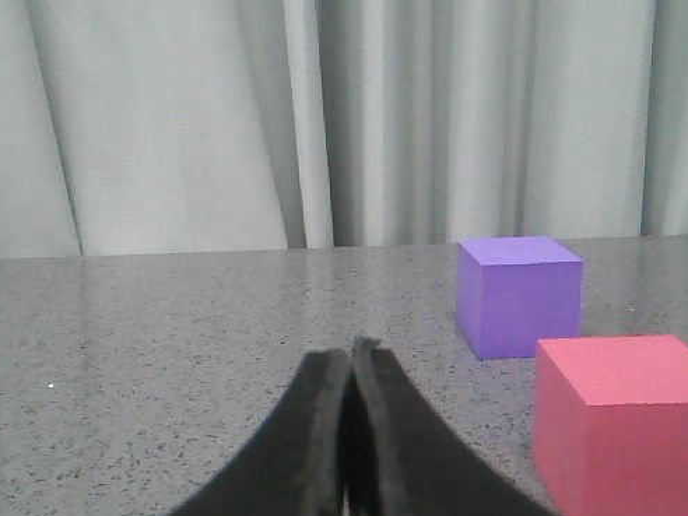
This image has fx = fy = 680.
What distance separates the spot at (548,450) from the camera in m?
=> About 0.289 metres from the camera.
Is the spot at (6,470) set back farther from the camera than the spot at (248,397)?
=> no
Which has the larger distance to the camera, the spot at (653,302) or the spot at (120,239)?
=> the spot at (120,239)
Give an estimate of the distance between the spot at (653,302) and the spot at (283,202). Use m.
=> The distance is about 0.350 metres.
